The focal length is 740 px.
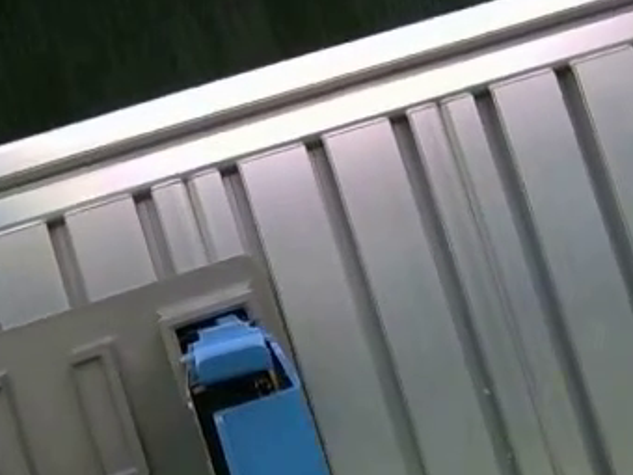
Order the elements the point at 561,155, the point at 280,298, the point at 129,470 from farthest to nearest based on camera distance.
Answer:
the point at 561,155, the point at 280,298, the point at 129,470

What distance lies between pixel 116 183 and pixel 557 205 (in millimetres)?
198

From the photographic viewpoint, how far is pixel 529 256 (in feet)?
1.14

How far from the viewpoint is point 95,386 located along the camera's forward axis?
0.30 meters

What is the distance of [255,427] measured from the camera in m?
0.16

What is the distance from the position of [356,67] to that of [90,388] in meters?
0.18

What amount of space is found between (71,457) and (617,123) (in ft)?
0.93

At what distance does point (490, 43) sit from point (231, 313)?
0.17 m

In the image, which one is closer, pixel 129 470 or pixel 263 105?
pixel 129 470

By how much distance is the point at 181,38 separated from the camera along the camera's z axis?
1.13m

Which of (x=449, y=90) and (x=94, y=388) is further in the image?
(x=449, y=90)

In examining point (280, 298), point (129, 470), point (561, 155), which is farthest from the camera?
point (561, 155)

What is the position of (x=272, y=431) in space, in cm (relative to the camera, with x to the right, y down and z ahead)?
(-1.0, 4.3, 16.4)

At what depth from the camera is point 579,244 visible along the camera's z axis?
1.135ft

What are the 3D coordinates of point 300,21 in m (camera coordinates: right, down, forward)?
(-0.027, -0.341, 1.165)

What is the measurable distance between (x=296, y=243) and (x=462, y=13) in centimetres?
12.8

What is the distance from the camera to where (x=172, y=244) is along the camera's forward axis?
31.8 centimetres

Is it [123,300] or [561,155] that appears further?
[561,155]

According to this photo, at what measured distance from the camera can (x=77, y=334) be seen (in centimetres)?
30.3

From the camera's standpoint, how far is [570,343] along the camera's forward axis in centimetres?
34.4

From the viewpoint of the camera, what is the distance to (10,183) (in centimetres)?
31.3

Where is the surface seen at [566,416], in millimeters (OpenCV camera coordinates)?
(110, 79, 342)

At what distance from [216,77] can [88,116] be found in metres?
0.21
